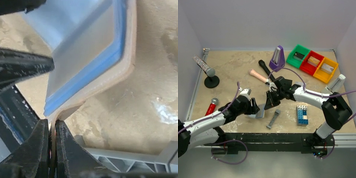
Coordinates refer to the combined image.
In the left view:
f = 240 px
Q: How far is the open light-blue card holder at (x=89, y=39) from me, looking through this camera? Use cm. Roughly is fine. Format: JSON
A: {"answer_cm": 17}
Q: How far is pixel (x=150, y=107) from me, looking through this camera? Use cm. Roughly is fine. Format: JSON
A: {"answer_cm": 20}
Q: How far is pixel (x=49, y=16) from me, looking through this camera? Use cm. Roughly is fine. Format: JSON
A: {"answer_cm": 22}
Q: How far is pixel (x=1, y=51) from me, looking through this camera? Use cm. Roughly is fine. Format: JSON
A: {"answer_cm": 14}
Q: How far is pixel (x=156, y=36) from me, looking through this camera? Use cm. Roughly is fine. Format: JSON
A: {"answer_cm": 18}
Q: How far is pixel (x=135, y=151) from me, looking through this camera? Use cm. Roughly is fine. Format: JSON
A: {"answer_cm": 22}
